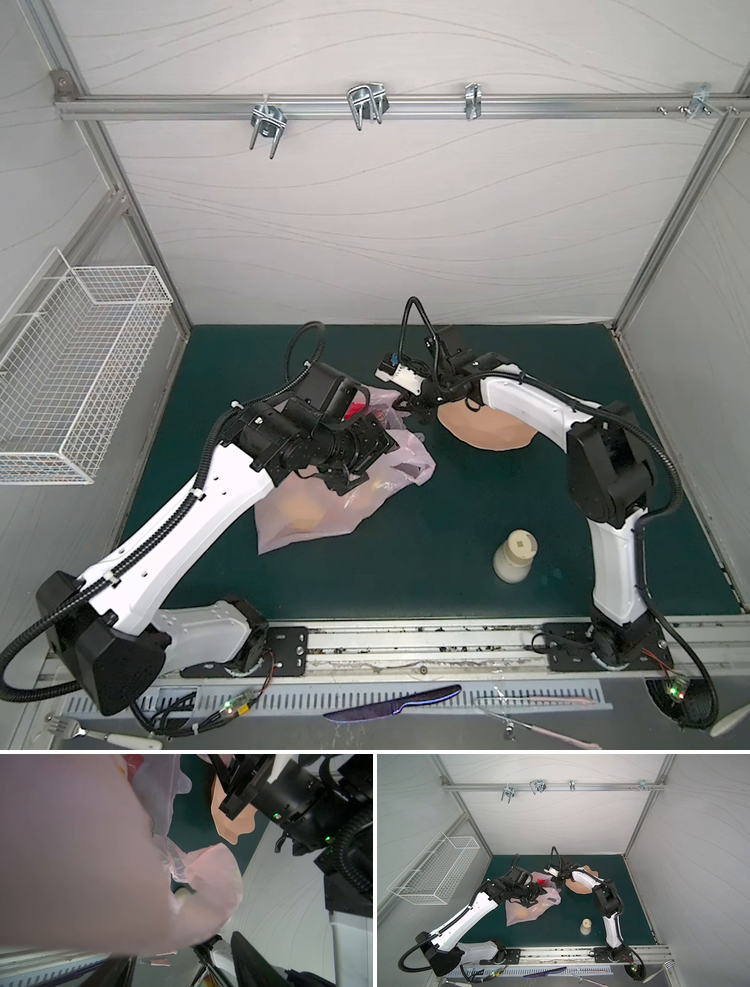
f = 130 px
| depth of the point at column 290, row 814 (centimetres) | 15.0 |
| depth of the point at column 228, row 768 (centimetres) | 16.8 |
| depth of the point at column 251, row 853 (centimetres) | 60.4 |
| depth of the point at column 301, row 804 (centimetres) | 14.4 |
